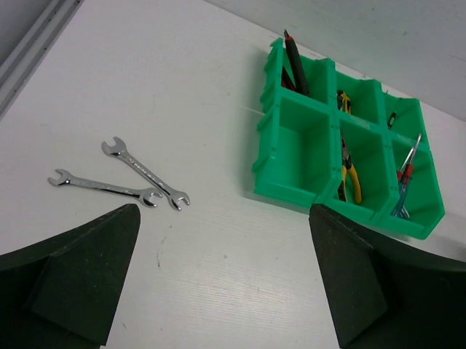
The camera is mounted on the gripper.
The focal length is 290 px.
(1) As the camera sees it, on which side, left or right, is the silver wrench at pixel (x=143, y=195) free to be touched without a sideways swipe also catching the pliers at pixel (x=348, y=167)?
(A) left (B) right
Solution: (A) left
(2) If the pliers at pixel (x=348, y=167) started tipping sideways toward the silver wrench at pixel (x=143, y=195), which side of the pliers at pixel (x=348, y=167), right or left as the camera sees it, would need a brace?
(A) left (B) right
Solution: (A) left
